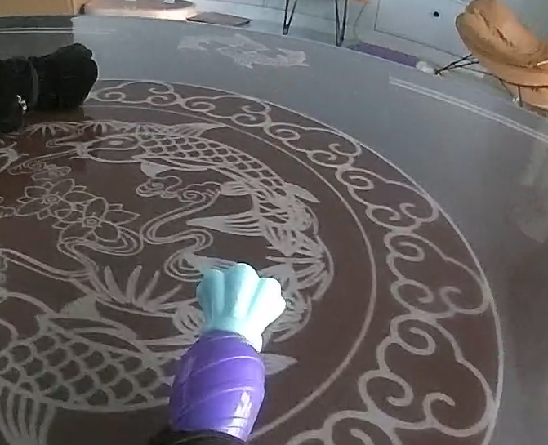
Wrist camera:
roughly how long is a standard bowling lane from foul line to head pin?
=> It's about 18.3 m, or 60 feet.
Determine whether point column 361, row 153 or point column 443, row 364 is closer to the camera.
=> The closer one is point column 443, row 364.
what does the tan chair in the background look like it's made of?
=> Looks like leather or faux leather.
In this picture, how far from the camera is point column 510, row 430? Report lengths in mm.
=> The camera is 133 mm from point column 510, row 430.
Which of the two, the dark round table at pixel column 523, row 251 or point column 364, row 376, is further from the camera?
=> The farther one is the dark round table at pixel column 523, row 251.
Could you estimate how far the spot at pixel column 12, row 87 is from the camera? Report lengths in mm.
=> It's about 214 mm away.
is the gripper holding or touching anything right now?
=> It doesn't appear to be holding anything; the purple and teal tip is just above or near the tabletop.
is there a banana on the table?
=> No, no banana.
